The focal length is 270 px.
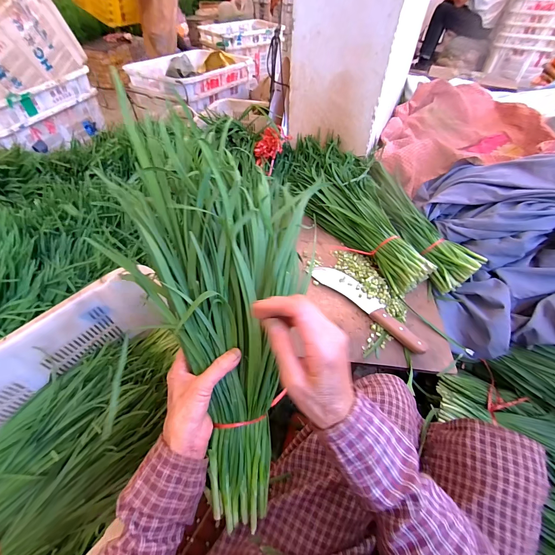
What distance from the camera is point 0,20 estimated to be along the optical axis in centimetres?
109.2

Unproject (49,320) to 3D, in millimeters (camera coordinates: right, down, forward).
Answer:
(-506, 96, 606)

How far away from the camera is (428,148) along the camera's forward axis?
754 millimetres

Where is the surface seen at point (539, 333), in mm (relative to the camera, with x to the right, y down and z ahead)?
(536, 114, 560)

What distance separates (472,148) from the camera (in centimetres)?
92.5

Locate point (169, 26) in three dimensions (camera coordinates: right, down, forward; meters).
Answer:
(-0.798, -1.853, 2.018)

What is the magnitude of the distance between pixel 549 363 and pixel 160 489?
762 millimetres

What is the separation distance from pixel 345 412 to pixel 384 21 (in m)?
0.799

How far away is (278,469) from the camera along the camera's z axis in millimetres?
432

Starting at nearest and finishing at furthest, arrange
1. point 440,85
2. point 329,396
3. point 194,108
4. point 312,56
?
1. point 329,396
2. point 312,56
3. point 440,85
4. point 194,108

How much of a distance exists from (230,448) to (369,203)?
24.37 inches

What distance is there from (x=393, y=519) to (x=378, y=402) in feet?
0.563

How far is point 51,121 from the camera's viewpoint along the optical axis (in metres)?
1.351

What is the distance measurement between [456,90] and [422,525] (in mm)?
1333

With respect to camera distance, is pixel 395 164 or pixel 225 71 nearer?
pixel 395 164

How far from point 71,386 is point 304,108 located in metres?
0.957

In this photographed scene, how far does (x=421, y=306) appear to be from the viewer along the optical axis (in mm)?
626

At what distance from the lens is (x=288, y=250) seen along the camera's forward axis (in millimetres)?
380

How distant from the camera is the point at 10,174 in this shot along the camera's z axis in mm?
889

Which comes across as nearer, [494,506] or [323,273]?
[494,506]

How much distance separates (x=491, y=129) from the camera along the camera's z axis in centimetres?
97.6

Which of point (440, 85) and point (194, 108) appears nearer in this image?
point (440, 85)

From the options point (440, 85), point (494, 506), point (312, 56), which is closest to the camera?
point (494, 506)
